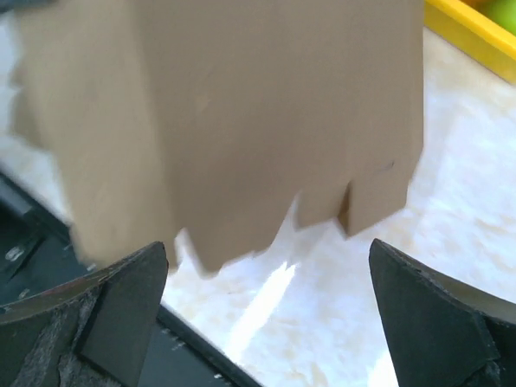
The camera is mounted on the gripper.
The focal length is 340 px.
Estimate how much forward motion is left before the fingertips draw level with the yellow tray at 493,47.
25.7 centimetres forward.
how far till the fingertips are even with the cardboard at 195,108
About 7.0 centimetres, forward only.
How far should the hand move laterally to line up with the yellow tray?
22.4 centimetres to the right, more or less.
how much do we shift the wrist sideways to center the fingers on the cardboard at 195,108
That's 3.9 centimetres to the left.
